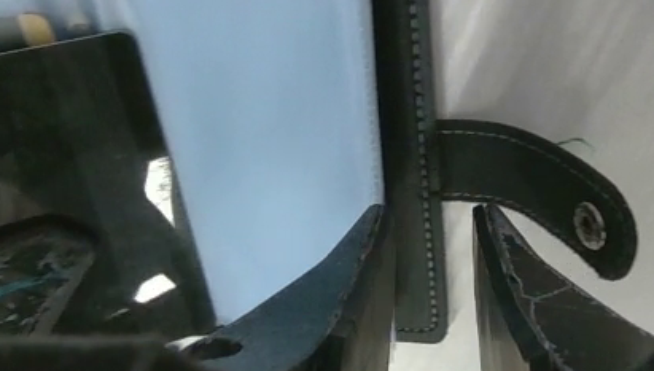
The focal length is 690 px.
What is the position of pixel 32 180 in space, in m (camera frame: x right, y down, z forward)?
(-0.067, -0.002, 0.173)

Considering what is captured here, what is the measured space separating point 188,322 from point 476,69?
0.339ft

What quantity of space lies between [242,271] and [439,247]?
0.169ft

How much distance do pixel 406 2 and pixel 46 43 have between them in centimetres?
8.1

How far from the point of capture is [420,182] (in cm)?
16.5

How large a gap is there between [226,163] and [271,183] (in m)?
0.01

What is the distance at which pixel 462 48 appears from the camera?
0.490ft

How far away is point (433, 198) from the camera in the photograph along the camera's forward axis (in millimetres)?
167

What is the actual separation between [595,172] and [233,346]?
0.318ft

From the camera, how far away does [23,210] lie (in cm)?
17.6

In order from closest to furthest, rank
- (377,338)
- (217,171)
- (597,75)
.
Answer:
(377,338) < (597,75) < (217,171)

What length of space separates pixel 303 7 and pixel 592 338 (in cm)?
9.8

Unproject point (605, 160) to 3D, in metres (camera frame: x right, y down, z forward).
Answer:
(0.066, -0.006, 0.155)

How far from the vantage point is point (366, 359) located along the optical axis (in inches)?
3.68

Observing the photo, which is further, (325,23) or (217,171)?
(217,171)

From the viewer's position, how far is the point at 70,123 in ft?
0.55

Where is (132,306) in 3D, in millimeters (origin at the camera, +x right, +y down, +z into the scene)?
(-48, 31, 189)

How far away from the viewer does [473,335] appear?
7.35 inches

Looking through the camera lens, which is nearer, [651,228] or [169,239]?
[651,228]

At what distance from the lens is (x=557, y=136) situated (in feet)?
0.51

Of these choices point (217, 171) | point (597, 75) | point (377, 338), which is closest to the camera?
point (377, 338)

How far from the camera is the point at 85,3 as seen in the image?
0.16 m
